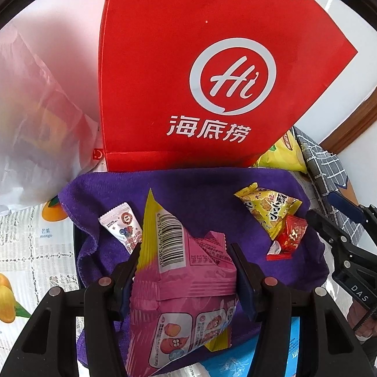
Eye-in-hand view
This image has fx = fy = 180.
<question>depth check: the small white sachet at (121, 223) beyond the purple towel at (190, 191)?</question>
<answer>No.</answer>
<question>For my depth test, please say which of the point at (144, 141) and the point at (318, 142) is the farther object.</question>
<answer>point at (318, 142)</answer>
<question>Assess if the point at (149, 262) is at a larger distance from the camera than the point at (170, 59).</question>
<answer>No.</answer>
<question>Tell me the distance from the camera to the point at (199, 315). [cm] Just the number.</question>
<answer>6.9</answer>
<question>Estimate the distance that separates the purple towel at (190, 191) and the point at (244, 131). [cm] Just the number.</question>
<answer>10.2</answer>
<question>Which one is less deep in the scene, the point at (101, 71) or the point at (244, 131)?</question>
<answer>point at (101, 71)</answer>
